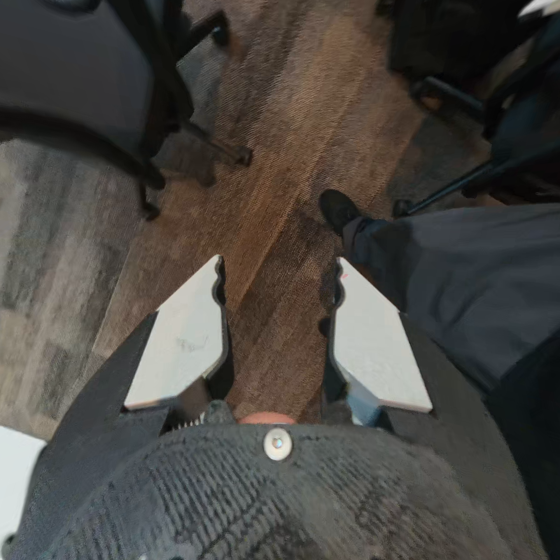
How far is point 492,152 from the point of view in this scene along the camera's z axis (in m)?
0.473

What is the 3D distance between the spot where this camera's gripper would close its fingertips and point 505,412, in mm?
236

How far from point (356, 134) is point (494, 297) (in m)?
0.791

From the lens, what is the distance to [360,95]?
2.631 feet

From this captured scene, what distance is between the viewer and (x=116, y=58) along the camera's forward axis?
15.90 inches

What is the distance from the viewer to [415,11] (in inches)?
24.22

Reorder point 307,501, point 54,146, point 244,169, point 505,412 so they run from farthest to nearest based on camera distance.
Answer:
point 244,169
point 54,146
point 505,412
point 307,501

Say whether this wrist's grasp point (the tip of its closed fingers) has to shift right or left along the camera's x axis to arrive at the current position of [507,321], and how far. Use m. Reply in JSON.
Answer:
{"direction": "right", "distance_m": 0.225}

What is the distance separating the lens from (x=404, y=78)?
78.4 cm

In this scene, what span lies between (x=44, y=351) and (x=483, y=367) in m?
1.595

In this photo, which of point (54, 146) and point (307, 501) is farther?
point (54, 146)

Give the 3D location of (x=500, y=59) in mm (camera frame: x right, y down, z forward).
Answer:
(600, -601, 640)

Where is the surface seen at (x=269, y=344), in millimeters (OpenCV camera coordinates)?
(-48, 289, 1050)

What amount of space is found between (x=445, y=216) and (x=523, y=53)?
0.891 m

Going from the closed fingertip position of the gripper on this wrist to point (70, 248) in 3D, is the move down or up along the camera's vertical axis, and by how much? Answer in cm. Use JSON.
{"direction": "up", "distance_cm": 11.5}

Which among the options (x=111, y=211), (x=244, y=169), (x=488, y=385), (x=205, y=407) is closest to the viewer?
(x=205, y=407)

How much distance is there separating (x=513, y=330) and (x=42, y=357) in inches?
64.96

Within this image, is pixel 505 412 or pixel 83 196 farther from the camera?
pixel 83 196

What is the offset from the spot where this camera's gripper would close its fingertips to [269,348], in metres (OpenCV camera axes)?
(-0.048, 0.321, 0.903)

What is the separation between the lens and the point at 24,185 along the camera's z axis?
0.918m

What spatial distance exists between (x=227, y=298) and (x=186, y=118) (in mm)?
658

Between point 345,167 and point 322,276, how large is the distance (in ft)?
1.363

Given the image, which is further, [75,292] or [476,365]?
[75,292]

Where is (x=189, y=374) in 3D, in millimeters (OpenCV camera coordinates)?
(-26, 27, 68)

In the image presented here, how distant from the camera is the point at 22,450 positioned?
117.2cm

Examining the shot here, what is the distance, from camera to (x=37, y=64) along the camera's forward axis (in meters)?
0.403

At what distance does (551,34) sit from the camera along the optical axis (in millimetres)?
393
